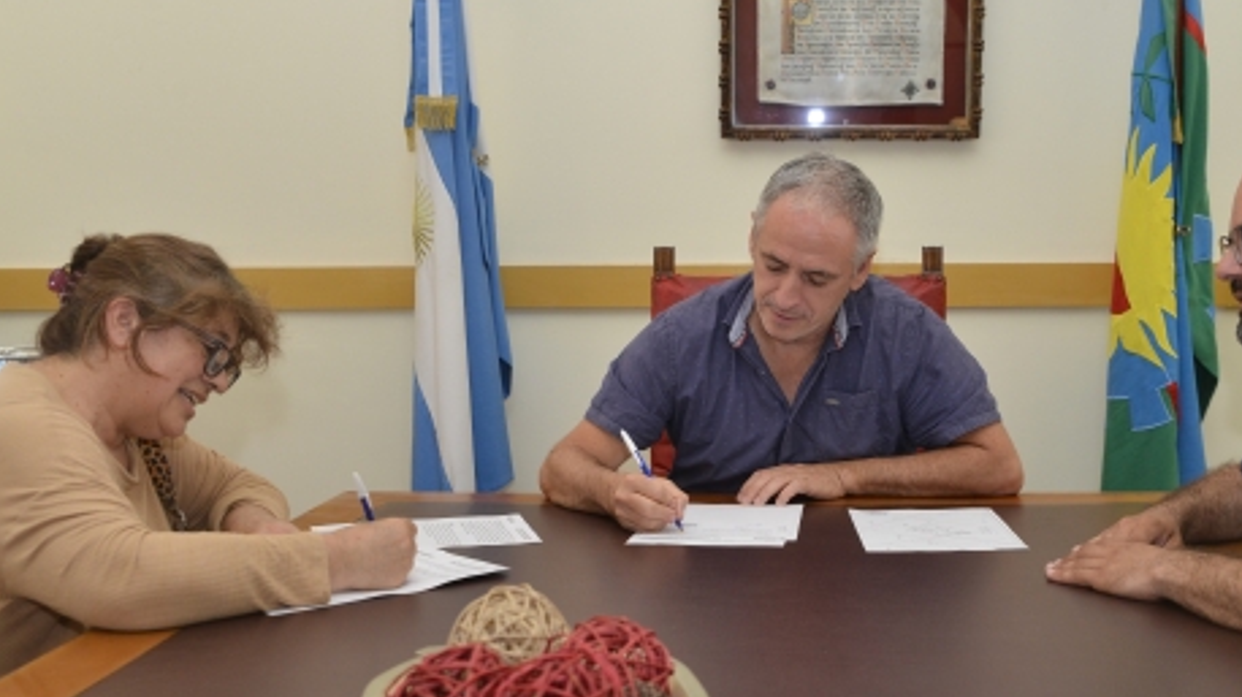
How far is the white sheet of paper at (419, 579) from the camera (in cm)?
170.1
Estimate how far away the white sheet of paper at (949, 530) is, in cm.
198.8
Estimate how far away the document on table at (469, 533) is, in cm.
197.8
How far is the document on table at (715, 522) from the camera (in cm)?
200.8
